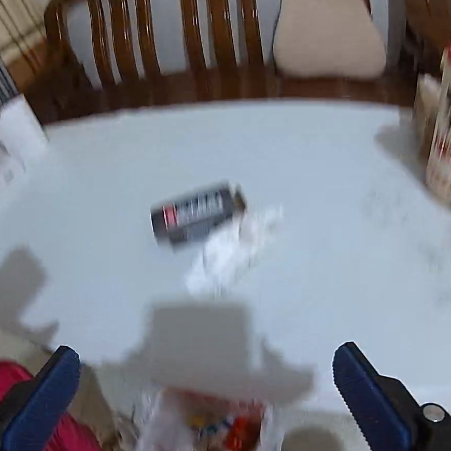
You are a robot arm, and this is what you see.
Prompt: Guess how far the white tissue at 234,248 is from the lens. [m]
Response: 0.307 m

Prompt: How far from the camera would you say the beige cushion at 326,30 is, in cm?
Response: 86.5 cm

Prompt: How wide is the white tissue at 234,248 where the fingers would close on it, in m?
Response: 0.051 m

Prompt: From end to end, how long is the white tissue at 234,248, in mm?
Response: 106 mm

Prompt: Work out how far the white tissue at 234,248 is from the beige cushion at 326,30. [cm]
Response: 105.4 cm

